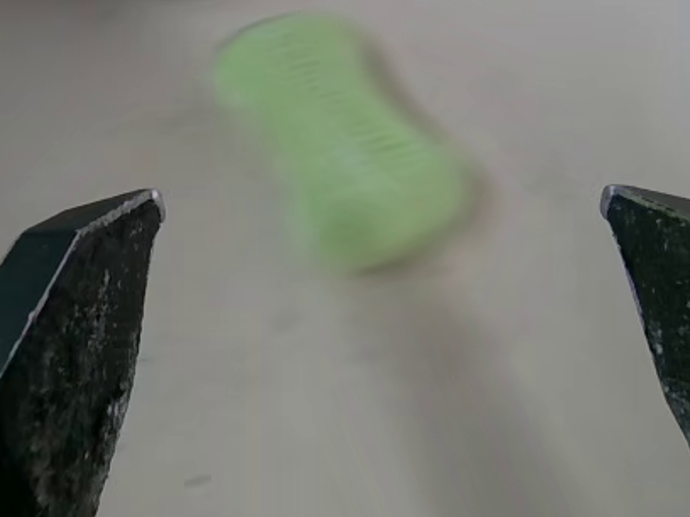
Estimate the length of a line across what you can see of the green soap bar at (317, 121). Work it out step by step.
Physical size ≈ 8.9 cm
Edges: (246, 30), (418, 249)
Apparent size = √((418 - 246)² + (249 - 30)²) = 278 px
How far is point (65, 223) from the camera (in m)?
0.078
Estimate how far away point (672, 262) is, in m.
0.085
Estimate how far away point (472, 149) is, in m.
0.214
